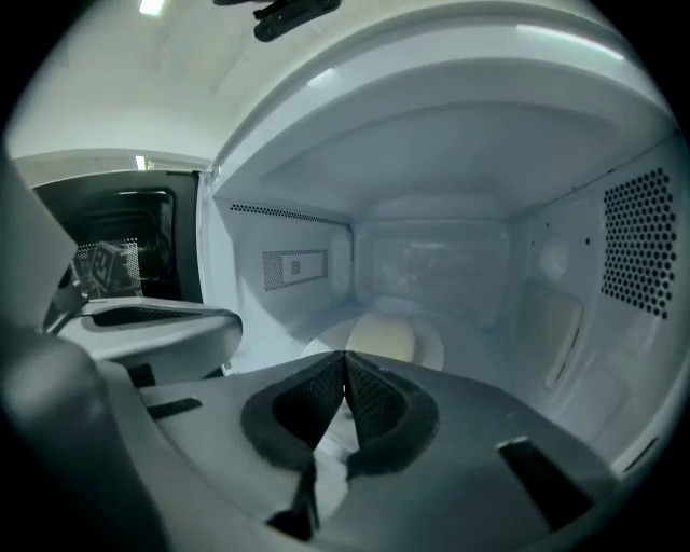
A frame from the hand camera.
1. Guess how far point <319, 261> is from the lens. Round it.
~29 cm
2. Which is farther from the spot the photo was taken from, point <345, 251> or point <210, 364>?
point <345, 251>
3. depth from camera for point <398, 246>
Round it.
~30 cm
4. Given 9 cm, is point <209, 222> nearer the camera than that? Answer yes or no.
no
